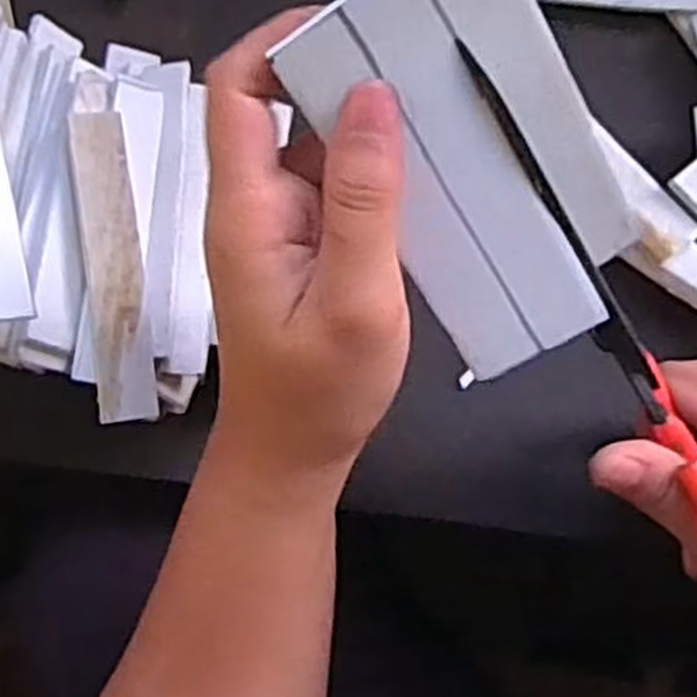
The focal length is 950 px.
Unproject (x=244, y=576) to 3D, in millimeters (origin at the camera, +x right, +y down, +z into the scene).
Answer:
(-31, 69, 285)

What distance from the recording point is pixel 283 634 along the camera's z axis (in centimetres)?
30.3

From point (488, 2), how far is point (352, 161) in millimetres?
49

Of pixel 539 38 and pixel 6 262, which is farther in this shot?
pixel 6 262

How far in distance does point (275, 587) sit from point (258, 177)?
5.05 inches

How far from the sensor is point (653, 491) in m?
0.273

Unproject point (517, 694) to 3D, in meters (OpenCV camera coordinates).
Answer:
(0.091, 0.187, 0.517)

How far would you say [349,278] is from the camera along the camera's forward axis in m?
0.238

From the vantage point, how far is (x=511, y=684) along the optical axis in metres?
0.518

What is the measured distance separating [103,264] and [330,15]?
136 mm

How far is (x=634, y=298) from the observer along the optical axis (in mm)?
377

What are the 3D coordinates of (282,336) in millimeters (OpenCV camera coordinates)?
(-17, -3, 248)

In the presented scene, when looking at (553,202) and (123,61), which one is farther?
(123,61)

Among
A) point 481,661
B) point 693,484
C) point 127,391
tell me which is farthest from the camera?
point 481,661

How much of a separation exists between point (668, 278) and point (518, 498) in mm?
98

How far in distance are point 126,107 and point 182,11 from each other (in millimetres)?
88

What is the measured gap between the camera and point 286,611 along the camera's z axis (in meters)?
0.301

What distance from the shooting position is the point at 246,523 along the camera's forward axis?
278 millimetres

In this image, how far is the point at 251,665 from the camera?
300 millimetres

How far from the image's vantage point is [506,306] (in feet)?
0.859

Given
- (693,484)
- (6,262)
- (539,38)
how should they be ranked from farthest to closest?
(6,262)
(693,484)
(539,38)

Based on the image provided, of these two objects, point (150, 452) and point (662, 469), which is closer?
point (662, 469)

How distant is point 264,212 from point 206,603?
0.126m
